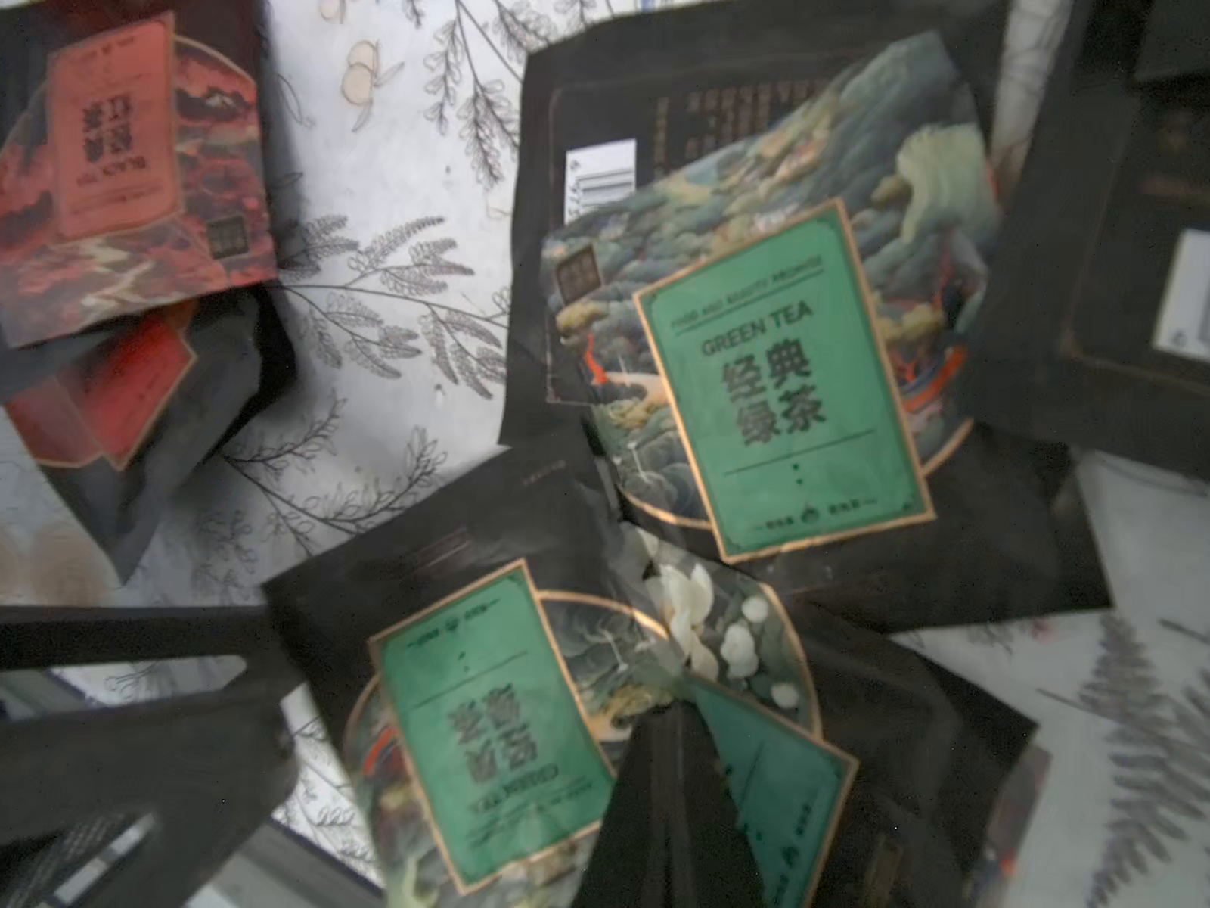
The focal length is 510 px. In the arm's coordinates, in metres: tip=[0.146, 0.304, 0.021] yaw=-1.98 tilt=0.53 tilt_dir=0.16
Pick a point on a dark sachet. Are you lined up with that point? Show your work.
Dark sachet: pixel (487, 632)
Spot straight below the gripper: (668, 742)
Offset right in the picture ≈ -0.035 m
Offset up in the picture ≈ 0.018 m
Picture right, in the arm's axes = (cos(yaw), sin(yaw)) = (cos(-1.98), sin(-1.98)) = (-0.398, -0.917)
Picture up, in the arm's axes = (-sin(yaw), cos(yaw)) = (0.917, -0.398)
Move = offset right × picture right + offset up × picture up = -0.035 × (-0.398, -0.917) + 0.018 × (0.917, -0.398) = (0.030, 0.025) m
Goal = tip + move = (0.146, 0.304) + (0.030, 0.025) = (0.176, 0.329) m
Length of the move = √(0.030² + 0.025²) = 0.039 m
Lined up (within 0.02 m)? 0.039 ≥ 0.02, so no
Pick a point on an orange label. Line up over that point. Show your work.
Orange label: pixel (109, 80)
Spot straight below the gripper: (668, 742)
Offset right in the picture ≈ -0.143 m
Offset up in the picture ≈ 0.135 m
Picture right, in the arm's axes = (cos(yaw), sin(yaw)) = (cos(-1.98), sin(-1.98)) = (-0.398, -0.917)
Picture up, in the arm's axes = (-sin(yaw), cos(yaw)) = (0.917, -0.398)
Move = offset right × picture right + offset up × picture up = -0.143 × (-0.398, -0.917) + 0.135 × (0.917, -0.398) = (0.181, 0.077) m
Goal = tip + move = (0.146, 0.304) + (0.181, 0.077) = (0.327, 0.381) m
Length of the move = √(0.181² + 0.077²) = 0.197 m
Already lined up (within 0.02 m)? 0.197 ≥ 0.02, so no
